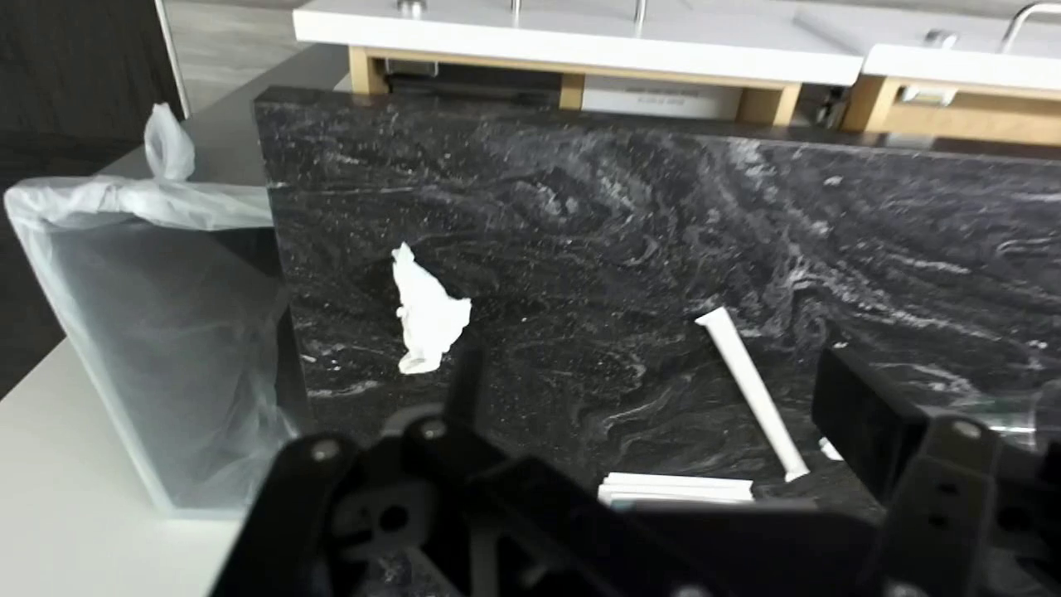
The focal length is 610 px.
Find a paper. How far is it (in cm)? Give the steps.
Pixel: (433, 313)
Edge pixels: (397, 309), (470, 304)
Size in the image = sqrt((470 - 397)**2 + (309 - 304)**2) = 73 px
Real size ~ 6.0 cm
Depth = focal length * real size / size in the image = 610 * 6.0 / 73 = 50.1 cm
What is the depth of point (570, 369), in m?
0.545
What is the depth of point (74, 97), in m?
1.290
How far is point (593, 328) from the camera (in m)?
0.519
